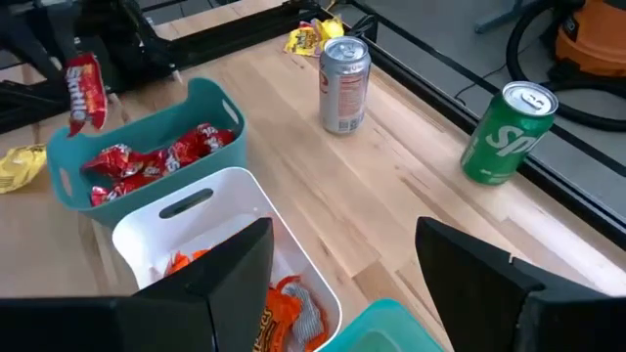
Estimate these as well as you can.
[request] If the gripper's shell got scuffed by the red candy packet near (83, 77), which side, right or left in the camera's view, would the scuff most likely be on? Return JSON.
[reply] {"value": "left"}
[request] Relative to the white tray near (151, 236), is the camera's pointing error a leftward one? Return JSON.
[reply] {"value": "no"}
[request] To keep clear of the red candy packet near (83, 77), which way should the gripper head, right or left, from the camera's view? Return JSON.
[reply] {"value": "right"}
